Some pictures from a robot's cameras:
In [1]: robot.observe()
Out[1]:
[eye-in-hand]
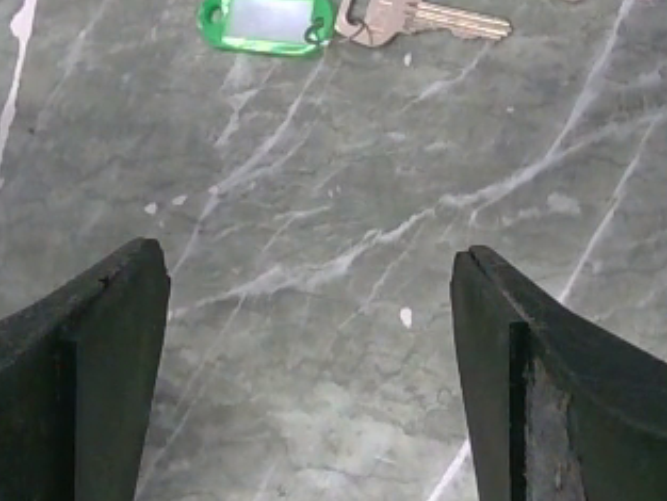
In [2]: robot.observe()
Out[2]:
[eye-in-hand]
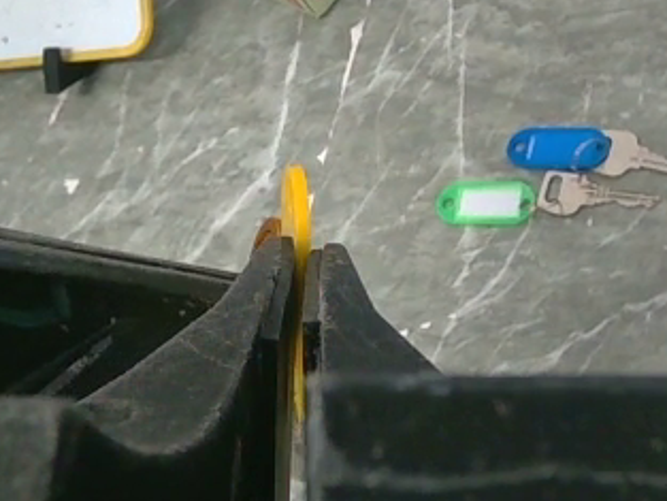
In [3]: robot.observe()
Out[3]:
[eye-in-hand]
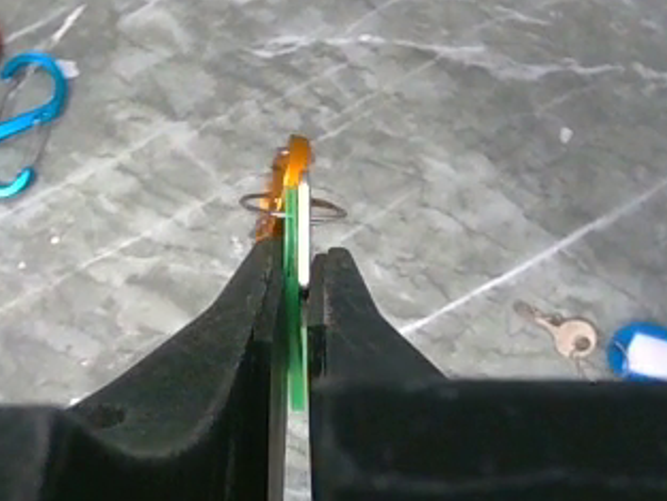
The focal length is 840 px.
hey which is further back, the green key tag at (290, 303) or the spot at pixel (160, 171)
spot at pixel (160, 171)
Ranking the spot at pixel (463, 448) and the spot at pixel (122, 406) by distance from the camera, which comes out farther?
spot at pixel (122, 406)
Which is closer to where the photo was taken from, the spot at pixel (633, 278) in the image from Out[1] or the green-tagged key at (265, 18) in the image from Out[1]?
spot at pixel (633, 278) in the image from Out[1]
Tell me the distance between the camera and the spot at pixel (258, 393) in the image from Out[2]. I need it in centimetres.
8.7
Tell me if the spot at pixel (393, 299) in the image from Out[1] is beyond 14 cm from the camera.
yes
